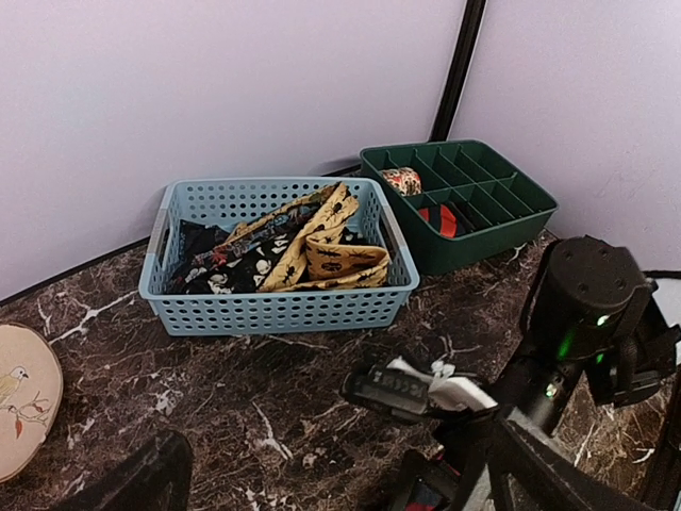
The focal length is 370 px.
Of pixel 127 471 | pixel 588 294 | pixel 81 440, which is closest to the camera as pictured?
pixel 127 471

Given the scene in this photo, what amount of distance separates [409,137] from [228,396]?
683 mm

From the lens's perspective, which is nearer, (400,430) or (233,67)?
(400,430)

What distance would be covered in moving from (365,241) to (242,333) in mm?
222

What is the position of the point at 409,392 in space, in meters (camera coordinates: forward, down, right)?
(0.196, 0.077, 0.044)

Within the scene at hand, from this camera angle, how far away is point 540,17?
53.7 cm

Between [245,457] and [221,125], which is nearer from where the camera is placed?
[245,457]

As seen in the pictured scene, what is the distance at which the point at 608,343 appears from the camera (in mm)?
191

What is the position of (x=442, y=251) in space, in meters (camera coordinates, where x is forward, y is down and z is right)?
(0.466, -0.007, 0.145)

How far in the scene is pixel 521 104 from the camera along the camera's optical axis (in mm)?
662

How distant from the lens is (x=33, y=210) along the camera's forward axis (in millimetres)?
369

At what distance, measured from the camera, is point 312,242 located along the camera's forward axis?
403mm

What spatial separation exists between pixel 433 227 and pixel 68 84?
496mm

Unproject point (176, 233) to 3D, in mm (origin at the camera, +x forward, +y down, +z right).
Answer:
(463, -31, -210)

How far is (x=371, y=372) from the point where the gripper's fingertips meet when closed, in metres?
0.11

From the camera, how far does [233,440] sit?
31.8 cm

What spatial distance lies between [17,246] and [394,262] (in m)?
0.51

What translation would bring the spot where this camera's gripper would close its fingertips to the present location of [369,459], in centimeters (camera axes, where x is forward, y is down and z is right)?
(22.9, 14.5, 3.5)

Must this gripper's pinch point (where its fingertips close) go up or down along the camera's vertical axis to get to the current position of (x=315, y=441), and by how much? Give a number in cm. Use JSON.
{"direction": "down", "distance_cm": 12.8}

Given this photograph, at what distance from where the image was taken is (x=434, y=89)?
0.75 m

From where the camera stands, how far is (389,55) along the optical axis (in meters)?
0.61

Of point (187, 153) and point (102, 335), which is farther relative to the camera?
point (187, 153)

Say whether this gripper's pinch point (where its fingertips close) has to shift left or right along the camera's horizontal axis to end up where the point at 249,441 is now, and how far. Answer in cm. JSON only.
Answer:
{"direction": "left", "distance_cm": 8.3}

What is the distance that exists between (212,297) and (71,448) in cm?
22.8

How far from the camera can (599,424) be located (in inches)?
13.87

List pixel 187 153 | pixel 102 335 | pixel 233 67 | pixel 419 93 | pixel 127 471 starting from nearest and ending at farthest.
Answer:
pixel 127 471
pixel 102 335
pixel 233 67
pixel 187 153
pixel 419 93

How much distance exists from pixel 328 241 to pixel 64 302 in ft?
1.20
